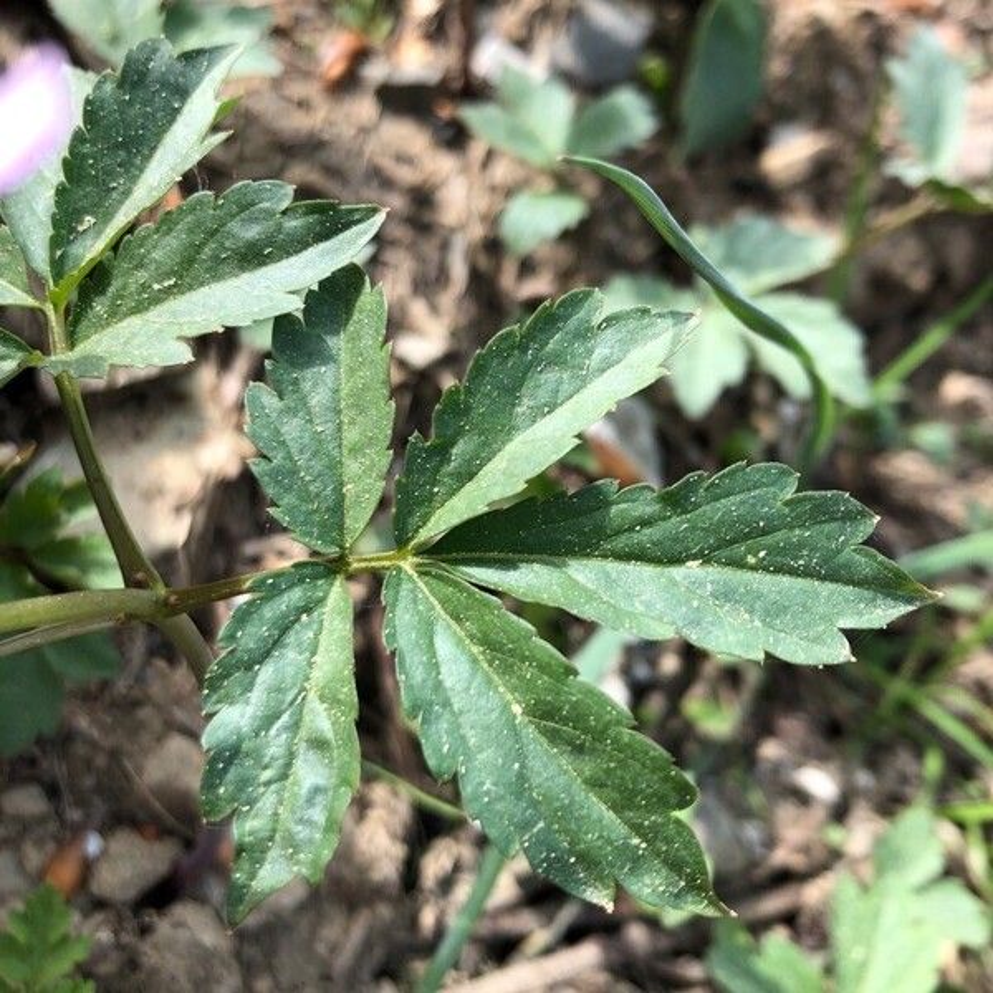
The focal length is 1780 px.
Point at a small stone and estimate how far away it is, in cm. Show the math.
Pixel: (176, 777)
Edge pixels: (171, 733), (182, 823)
Size in the image = sqrt((182 - 171)**2 + (823 - 733)**2) = 91 px
Actual size ~ 1.2 cm
Distance from the camera = focal length * actual size / size in the image = 1780 * 1.2 / 91 = 23.5 cm
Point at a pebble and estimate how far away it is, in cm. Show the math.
Pixel: (131, 866)
Edge pixels: (90, 891), (177, 841)
Size in the image = sqrt((177 - 90)**2 + (891 - 841)**2) = 100 px
Actual size ~ 1.3 cm
Distance from the camera = focal length * actual size / size in the image = 1780 * 1.3 / 100 = 23.1 cm
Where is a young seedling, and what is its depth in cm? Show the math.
Pixel: (738, 345)
Edge pixels: (616, 278), (861, 348)
Size in the image = sqrt((861 - 616)**2 + (348 - 278)**2) = 255 px
Actual size ~ 4.2 cm
Distance from the camera = focal length * actual size / size in the image = 1780 * 4.2 / 255 = 29.3 cm
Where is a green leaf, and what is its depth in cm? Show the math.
Pixel: (699, 563)
Edge pixels: (441, 543), (932, 598)
Size in the image = sqrt((932 - 441)**2 + (598 - 543)**2) = 494 px
Actual size ~ 5.3 cm
Distance from the camera = focal length * actual size / size in the image = 1780 * 5.3 / 494 = 19.1 cm
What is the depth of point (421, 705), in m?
0.18
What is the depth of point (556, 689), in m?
0.18
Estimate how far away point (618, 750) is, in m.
0.18
